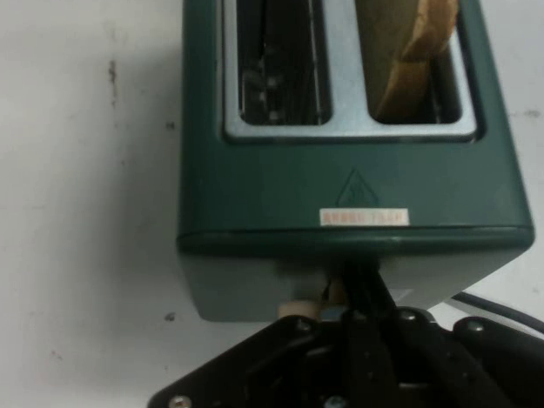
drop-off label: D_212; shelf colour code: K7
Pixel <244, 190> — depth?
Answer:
0.186 meters
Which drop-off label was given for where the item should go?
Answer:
D_212
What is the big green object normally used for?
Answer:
Toasting bread
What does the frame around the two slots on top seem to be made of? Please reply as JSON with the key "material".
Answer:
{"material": "metal"}
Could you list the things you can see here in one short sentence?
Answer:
I can see a green appliance with two slots, some bread, a black cable, a pale surface and part of a black gripper.
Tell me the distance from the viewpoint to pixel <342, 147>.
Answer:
0.194 meters
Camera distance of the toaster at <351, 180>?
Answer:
0.189 meters
